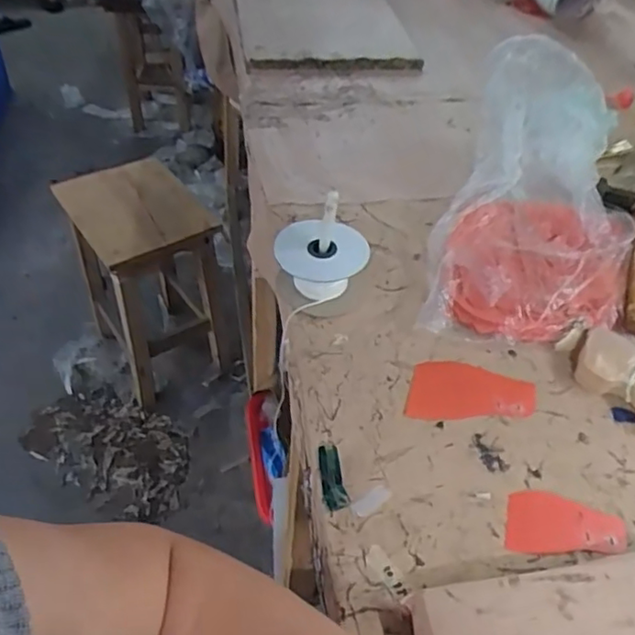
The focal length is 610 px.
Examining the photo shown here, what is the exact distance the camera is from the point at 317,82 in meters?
0.949

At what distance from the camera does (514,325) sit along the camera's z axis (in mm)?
581

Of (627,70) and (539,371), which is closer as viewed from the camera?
(539,371)

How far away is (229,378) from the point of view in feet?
4.752

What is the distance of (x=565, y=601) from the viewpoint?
15.66 inches

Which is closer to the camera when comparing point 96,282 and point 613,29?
point 613,29

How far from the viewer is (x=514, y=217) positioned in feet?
2.284

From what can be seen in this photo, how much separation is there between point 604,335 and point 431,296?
0.166 m

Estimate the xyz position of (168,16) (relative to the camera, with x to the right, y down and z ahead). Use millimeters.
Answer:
(-420, -847, 1723)

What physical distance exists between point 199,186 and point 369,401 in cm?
152.1

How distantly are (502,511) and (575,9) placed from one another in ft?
3.713

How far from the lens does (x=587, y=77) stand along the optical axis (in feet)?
2.222

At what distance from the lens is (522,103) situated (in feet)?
2.262

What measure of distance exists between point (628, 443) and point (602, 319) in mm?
135

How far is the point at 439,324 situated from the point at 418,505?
0.187 m

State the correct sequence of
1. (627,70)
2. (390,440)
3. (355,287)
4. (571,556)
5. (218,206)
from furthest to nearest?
(218,206) > (627,70) > (355,287) > (390,440) > (571,556)

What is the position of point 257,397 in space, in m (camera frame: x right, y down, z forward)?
(-0.110, 0.147, 1.120)

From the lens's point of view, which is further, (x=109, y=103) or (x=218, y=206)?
(x=109, y=103)

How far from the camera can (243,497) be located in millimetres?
1233

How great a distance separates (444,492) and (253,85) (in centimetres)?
69.2

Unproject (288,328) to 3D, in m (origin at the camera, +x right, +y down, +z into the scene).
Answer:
(-0.029, 0.011, 0.609)

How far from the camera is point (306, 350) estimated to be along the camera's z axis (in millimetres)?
569

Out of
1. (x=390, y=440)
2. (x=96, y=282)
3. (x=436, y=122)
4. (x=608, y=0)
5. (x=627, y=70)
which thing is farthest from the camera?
(x=96, y=282)
